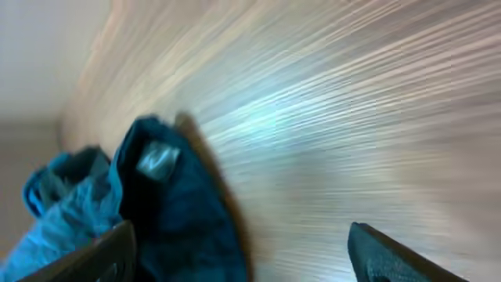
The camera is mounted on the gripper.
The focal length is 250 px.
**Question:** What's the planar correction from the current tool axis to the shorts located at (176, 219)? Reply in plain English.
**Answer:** The alignment correction needed for the shorts located at (176, 219) in gripper coordinates is 60 mm to the left and 78 mm down.

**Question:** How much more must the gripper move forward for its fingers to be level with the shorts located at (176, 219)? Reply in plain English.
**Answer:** The forward offset of the shorts located at (176, 219) from the gripper's fingertips along the approach axis is 93 mm.

